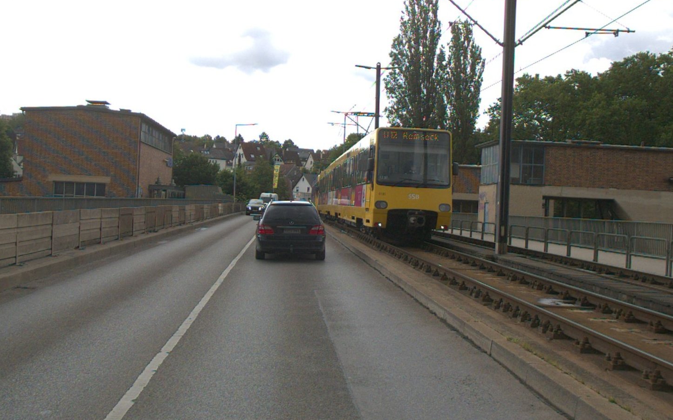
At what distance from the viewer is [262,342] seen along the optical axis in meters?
8.31

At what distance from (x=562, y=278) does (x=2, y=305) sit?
9.92m

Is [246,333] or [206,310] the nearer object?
[246,333]

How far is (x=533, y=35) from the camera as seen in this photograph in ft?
63.9

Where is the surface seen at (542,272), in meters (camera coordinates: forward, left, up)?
(15.69, -4.22, -1.23)

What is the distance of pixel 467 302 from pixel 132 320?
4541 mm

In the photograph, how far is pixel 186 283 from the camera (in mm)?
13587

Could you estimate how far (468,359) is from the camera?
7.53m

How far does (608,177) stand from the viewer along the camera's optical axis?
45.7 m

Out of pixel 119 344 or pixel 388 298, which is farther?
pixel 388 298

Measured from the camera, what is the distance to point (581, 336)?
8.20 meters

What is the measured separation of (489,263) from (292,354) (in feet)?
35.0

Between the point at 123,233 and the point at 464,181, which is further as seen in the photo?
the point at 464,181

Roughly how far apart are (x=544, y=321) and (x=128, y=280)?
317 inches

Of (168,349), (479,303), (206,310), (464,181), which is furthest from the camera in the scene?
(464,181)

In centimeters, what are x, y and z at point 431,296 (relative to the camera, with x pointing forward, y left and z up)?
(1114, -140, -121)

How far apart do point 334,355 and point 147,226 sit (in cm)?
1984

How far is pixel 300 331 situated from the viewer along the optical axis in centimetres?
906

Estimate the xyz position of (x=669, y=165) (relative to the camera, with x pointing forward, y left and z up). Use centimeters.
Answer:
(4591, -1996, 254)

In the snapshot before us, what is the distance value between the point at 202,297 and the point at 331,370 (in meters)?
5.24

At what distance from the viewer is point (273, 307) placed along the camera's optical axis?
11.1 meters

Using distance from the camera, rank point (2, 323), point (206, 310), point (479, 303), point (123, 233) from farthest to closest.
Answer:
point (123, 233) → point (479, 303) → point (206, 310) → point (2, 323)

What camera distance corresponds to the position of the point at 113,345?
7980 mm
